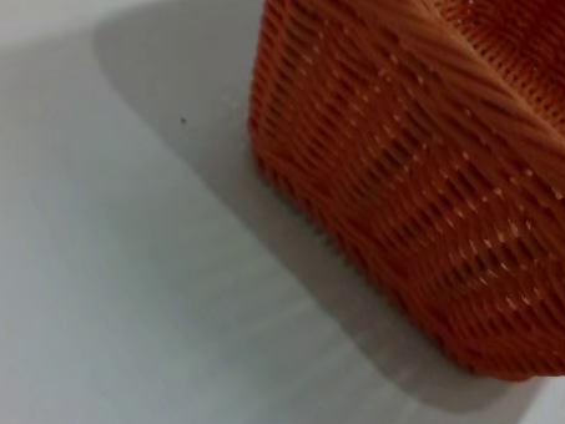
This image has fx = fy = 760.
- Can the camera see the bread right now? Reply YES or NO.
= NO.
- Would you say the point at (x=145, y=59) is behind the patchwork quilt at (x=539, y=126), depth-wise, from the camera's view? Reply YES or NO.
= Patchwork quilt not found.
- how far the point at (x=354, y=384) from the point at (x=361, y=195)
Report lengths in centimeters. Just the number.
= 6.2
